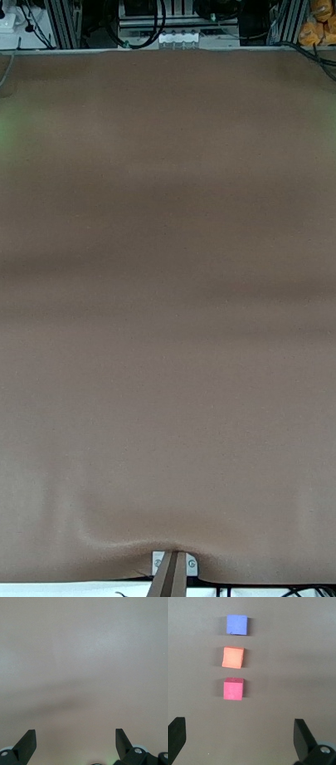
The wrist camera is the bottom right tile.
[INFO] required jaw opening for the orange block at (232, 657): 6 centimetres
